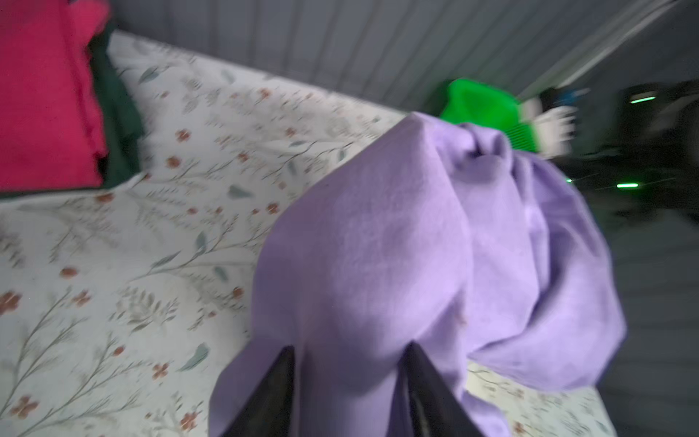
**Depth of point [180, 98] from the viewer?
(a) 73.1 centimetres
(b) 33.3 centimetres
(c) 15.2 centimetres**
b

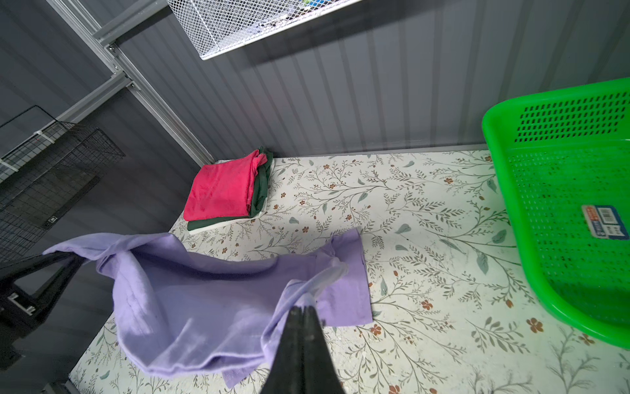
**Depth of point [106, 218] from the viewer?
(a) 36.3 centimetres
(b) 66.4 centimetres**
b

